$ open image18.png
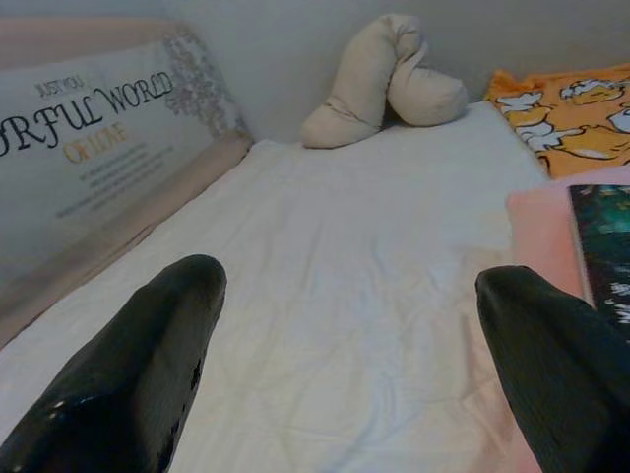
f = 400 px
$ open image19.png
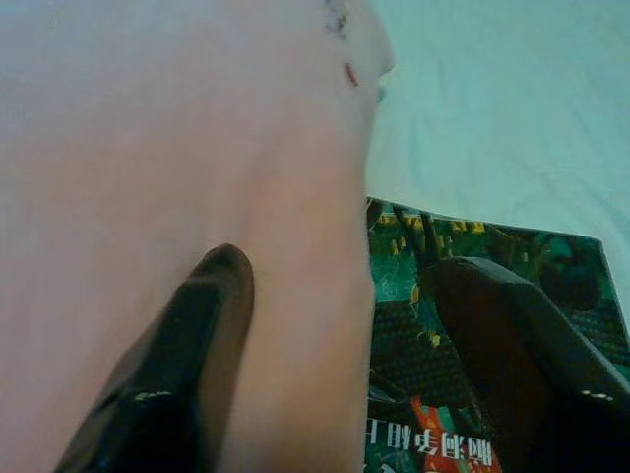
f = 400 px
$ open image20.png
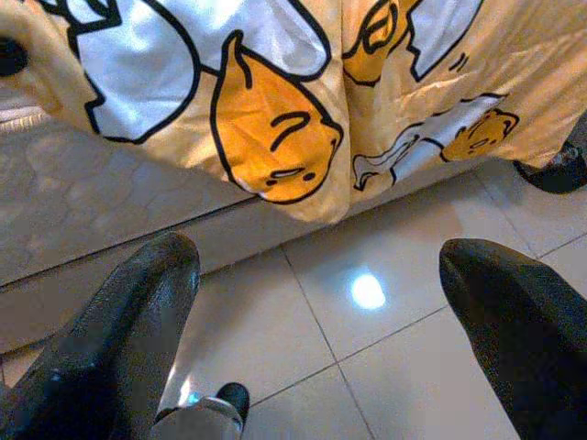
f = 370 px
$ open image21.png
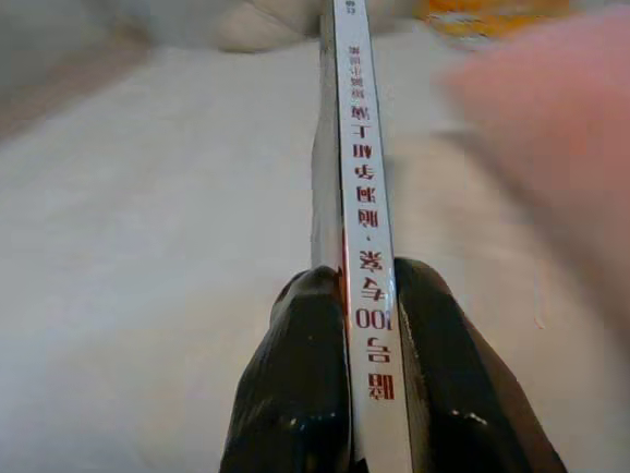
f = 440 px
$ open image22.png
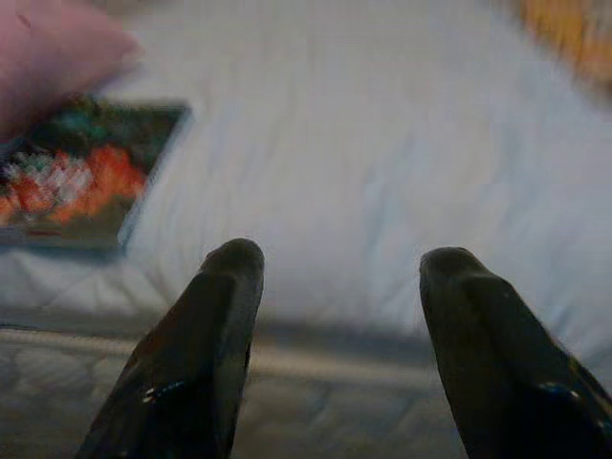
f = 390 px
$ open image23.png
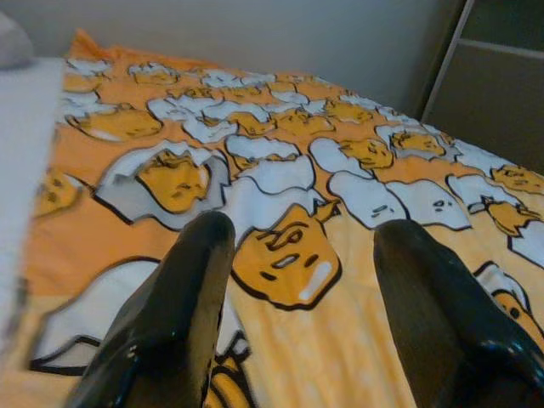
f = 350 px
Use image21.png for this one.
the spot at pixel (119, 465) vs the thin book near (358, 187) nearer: The thin book near (358, 187)
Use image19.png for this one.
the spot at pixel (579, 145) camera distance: 30.7 cm
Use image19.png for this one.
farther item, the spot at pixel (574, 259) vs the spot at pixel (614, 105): The spot at pixel (614, 105)
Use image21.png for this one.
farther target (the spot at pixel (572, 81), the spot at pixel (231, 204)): The spot at pixel (231, 204)
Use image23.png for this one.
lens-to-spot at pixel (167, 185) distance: 41.4 cm
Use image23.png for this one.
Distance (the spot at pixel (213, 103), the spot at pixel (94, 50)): 44.9 cm
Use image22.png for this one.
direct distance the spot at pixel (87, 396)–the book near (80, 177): 20.2 cm
